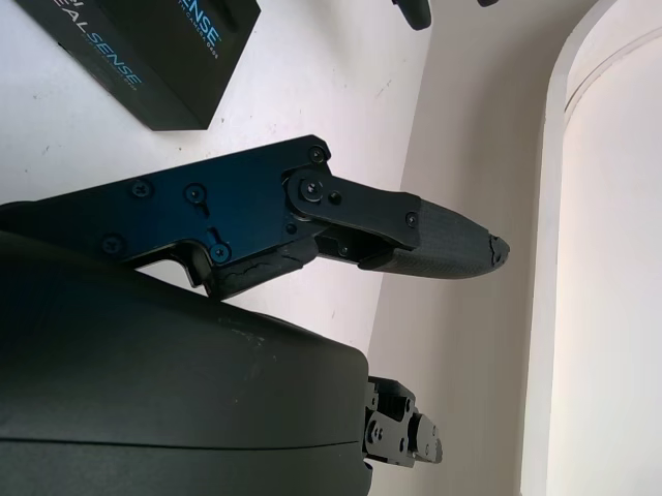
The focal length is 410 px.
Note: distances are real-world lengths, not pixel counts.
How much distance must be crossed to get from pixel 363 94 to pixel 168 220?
52.9cm

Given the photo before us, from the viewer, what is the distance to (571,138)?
804 mm

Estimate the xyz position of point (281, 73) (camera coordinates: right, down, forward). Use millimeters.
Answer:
(-51, -153, 355)

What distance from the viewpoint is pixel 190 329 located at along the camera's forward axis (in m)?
0.06

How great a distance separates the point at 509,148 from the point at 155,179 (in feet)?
2.95

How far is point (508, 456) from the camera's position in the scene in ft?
2.10

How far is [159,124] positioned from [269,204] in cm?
17.0

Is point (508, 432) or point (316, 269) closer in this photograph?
point (316, 269)

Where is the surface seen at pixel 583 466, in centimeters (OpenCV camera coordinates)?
(36.8, 32.9, 60.7)

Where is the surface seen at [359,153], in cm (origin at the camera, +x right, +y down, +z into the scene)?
(2.7, -13.1, 56.1)

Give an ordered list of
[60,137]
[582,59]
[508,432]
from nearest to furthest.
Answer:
1. [60,137]
2. [508,432]
3. [582,59]

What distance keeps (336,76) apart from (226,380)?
0.46 metres

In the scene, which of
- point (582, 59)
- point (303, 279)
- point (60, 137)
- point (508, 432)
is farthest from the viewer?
point (582, 59)

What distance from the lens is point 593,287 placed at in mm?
689

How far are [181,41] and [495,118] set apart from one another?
0.84m

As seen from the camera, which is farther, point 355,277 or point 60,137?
point 355,277

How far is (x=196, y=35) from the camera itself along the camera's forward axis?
20.3 cm

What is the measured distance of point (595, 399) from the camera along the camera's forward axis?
63.6 cm

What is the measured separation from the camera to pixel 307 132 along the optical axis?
41.0cm

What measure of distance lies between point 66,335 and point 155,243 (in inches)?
1.01

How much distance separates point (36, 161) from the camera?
0.17 metres

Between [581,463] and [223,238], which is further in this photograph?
[581,463]

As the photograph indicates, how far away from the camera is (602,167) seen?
755mm
